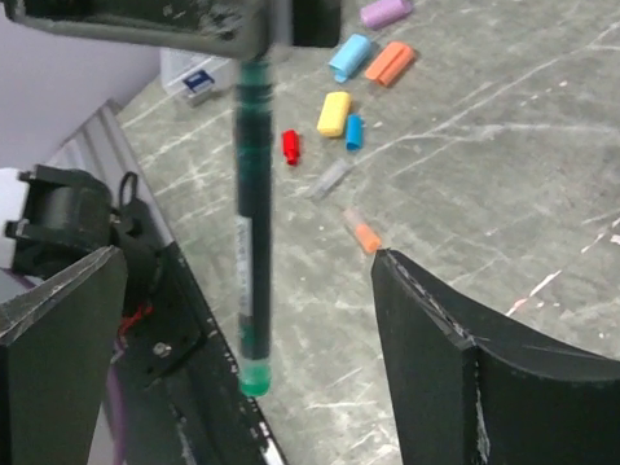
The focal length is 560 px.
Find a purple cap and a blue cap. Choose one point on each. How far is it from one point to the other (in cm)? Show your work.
Purple cap: pixel (382, 12), depth ~ 52.3 cm
Blue cap: pixel (352, 56), depth ~ 51.4 cm
Difference in the image plane ~ 5.2 cm
Depth difference = 52.3 - 51.4 = 0.9 cm
Distance = sqrt(difference in the image plane**2 + depth difference**2) = sqrt(5.2**2 + 0.9**2) = 5.3 cm
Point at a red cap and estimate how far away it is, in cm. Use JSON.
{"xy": [291, 144], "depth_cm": 50.8}
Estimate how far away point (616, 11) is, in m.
0.413
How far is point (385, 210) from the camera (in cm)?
43.6
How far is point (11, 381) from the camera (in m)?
0.083
